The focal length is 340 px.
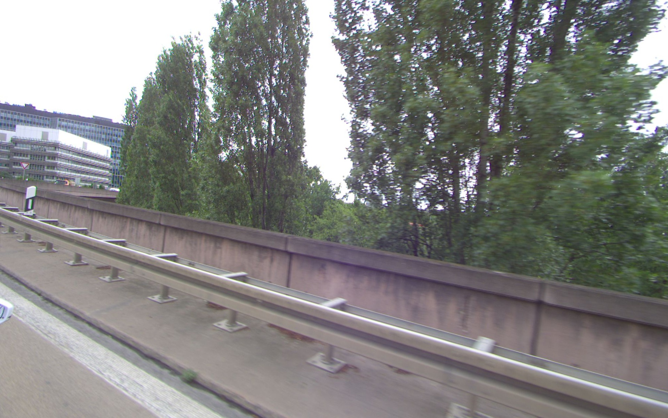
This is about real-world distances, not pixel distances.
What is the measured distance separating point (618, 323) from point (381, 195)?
5.21 metres

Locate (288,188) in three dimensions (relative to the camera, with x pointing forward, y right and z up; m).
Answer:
(14.41, -1.96, 1.20)

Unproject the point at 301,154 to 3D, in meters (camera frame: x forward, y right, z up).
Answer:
(14.96, -1.48, 2.67)

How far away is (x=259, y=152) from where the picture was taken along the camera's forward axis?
14.1 m

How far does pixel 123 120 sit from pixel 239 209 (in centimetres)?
3647

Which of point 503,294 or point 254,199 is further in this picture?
point 254,199

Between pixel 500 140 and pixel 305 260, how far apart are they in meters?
2.83

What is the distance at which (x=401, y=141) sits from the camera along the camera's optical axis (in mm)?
5157

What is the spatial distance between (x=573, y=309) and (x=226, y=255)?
14.9 ft

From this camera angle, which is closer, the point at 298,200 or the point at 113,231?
the point at 113,231

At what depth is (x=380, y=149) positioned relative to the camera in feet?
20.8

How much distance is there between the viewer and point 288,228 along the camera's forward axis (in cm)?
1534

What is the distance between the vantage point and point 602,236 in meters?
5.02

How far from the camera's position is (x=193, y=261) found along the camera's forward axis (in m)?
5.86

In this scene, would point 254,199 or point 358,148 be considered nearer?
point 358,148

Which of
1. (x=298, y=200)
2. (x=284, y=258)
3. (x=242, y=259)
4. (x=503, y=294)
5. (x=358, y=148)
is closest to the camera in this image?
(x=503, y=294)

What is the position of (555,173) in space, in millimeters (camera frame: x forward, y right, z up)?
(4385, 2803, 553)

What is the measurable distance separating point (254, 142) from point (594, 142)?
12.4m

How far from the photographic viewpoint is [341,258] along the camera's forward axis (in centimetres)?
423

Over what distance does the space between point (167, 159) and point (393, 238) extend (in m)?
21.4

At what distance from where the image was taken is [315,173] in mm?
43681

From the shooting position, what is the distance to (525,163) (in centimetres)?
461

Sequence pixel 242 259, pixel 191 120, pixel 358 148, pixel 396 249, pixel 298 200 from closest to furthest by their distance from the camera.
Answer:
pixel 242 259 < pixel 396 249 < pixel 358 148 < pixel 298 200 < pixel 191 120
